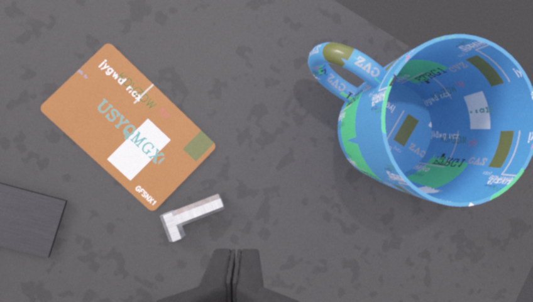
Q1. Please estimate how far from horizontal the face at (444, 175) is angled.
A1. Approx. 84 deg

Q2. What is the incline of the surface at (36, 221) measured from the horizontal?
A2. Approx. 0 deg

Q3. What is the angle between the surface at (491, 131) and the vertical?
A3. Approx. 4 deg

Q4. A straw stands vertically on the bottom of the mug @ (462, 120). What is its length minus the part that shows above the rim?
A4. Approx. 0.08 meters

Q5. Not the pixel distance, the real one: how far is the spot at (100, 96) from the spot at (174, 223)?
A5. Approx. 0.08 meters

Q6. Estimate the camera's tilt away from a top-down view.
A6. Approx. 9 deg

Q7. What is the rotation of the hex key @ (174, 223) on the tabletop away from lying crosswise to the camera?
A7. Approx. 20 deg

